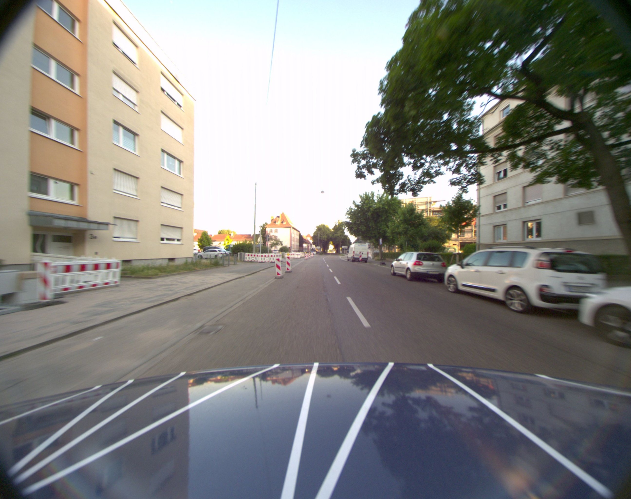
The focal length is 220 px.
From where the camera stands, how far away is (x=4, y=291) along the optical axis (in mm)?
5621

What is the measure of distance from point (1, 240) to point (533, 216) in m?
31.4

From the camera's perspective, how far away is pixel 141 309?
20.4 feet

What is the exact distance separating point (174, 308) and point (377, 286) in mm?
7740

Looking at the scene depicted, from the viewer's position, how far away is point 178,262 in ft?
58.8

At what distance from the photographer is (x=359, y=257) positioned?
2695cm

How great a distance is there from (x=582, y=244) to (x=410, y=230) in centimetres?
1146

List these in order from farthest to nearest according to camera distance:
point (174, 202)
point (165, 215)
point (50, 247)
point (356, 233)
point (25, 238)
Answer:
point (356, 233) → point (174, 202) → point (165, 215) → point (50, 247) → point (25, 238)

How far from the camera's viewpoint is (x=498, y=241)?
22.1m

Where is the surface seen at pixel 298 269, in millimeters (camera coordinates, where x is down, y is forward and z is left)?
(1577, 19882, 1639)

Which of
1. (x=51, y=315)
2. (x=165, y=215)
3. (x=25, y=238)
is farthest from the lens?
(x=165, y=215)

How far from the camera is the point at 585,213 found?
48.5ft

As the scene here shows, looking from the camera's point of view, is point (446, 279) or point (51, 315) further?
point (446, 279)

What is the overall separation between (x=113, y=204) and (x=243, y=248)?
18564 millimetres

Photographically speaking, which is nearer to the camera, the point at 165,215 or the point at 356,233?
the point at 165,215

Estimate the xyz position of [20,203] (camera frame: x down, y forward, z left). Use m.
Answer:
(-1.93, 8.84, 11.80)

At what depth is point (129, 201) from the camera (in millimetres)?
13550

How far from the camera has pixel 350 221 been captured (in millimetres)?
35495

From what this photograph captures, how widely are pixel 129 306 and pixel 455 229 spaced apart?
18.2 metres

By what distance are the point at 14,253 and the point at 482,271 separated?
16818 millimetres

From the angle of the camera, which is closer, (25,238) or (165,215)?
(25,238)

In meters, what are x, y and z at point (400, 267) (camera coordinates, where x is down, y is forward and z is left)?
(0.83, 12.05, -4.56)

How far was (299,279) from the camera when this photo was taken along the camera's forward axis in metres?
13.3
